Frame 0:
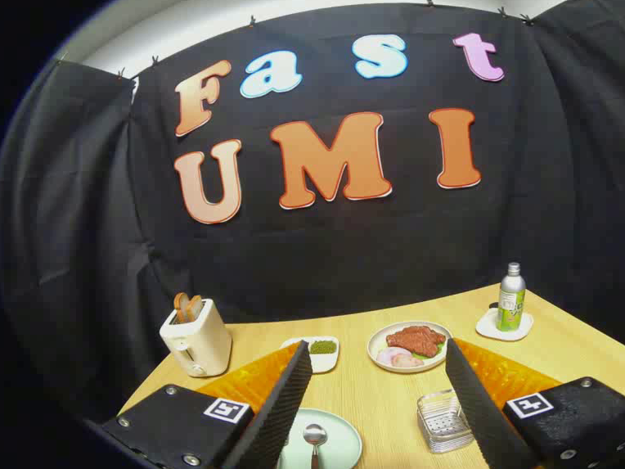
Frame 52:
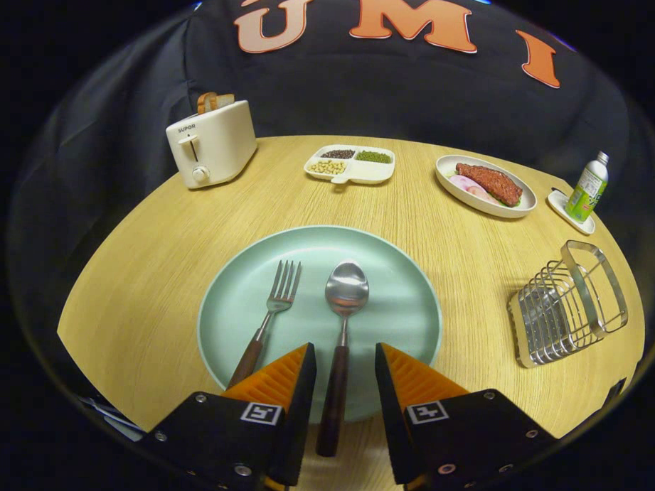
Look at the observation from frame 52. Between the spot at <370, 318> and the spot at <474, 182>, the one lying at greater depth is the spot at <474, 182>.
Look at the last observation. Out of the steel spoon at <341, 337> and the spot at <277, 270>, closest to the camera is the steel spoon at <341, 337>.
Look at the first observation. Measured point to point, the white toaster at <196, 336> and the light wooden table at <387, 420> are 44 cm apart.
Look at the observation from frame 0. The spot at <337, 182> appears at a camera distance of 81 cm.
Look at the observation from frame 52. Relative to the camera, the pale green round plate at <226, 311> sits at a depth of 20 cm.
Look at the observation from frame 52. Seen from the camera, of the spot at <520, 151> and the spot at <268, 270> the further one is the spot at <520, 151>.
